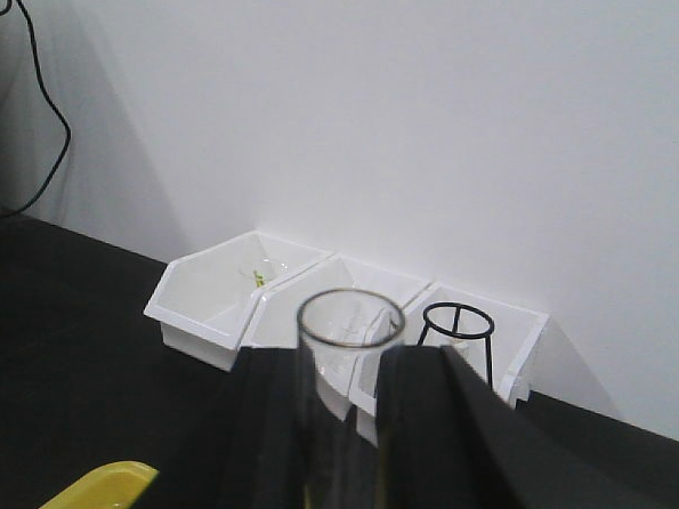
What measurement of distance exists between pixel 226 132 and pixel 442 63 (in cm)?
37.1

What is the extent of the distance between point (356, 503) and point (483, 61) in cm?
65.8

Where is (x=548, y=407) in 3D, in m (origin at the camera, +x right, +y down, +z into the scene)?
(0.265, 0.195, 0.726)

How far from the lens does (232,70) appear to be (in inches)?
33.92

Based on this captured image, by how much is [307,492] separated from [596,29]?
0.651m

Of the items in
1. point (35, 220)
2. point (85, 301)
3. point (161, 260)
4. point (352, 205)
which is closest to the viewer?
point (352, 205)

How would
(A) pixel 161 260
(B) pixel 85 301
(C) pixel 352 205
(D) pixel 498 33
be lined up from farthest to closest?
(A) pixel 161 260 > (B) pixel 85 301 > (C) pixel 352 205 > (D) pixel 498 33

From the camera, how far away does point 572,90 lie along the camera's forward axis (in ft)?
2.098

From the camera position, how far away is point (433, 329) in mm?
632

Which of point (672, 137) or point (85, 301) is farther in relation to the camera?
point (85, 301)

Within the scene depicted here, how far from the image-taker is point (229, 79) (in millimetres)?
868

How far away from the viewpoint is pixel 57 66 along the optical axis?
1050 millimetres

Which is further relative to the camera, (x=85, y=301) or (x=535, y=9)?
(x=85, y=301)

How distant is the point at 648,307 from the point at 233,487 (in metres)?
0.695

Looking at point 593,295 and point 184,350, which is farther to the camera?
point 184,350

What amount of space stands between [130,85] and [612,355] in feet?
2.811

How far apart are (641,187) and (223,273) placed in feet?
1.878

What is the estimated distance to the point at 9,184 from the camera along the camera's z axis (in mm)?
1226

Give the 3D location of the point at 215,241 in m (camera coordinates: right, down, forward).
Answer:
(-0.216, -0.023, 0.979)

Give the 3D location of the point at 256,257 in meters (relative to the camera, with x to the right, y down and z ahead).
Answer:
(-0.135, 0.005, 0.916)

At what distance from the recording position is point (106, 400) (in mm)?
669

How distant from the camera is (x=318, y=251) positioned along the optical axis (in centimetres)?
86.6

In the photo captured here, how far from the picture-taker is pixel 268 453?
82mm
